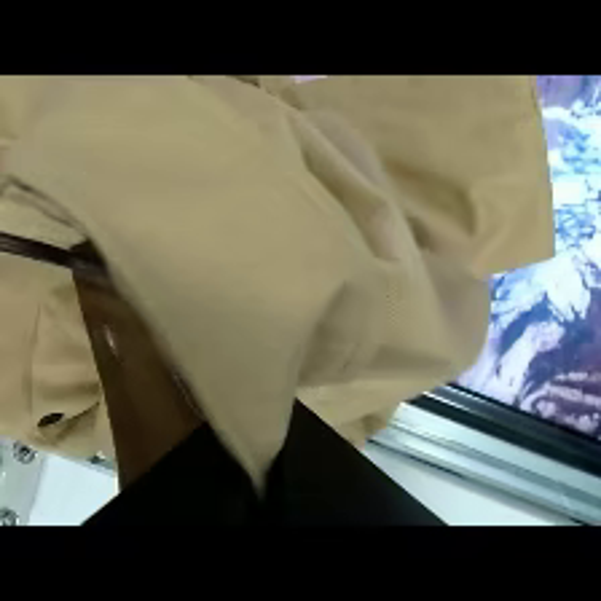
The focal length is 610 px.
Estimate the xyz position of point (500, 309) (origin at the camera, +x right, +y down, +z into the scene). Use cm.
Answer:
(17.3, -1.6, 44.3)

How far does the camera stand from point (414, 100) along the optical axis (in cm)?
37.8

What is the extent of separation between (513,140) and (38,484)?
46.3 cm

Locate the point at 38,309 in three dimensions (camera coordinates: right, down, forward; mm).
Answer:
(-163, -16, 452)

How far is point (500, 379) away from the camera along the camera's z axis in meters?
0.46

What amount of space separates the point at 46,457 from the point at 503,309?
1.285ft

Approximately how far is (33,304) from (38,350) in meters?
0.03

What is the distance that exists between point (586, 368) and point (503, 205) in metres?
0.15

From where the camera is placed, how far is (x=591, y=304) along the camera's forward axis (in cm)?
43.3

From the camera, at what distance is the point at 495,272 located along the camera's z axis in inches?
16.18

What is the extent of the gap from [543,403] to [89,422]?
34.3cm

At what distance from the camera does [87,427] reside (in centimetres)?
47.3

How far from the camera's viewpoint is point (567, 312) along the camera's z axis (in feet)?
1.44

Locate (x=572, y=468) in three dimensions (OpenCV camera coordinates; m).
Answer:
(0.238, 0.104, 0.470)

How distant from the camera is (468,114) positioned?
0.38 m

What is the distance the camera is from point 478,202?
0.39 metres

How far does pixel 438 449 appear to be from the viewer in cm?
48.2
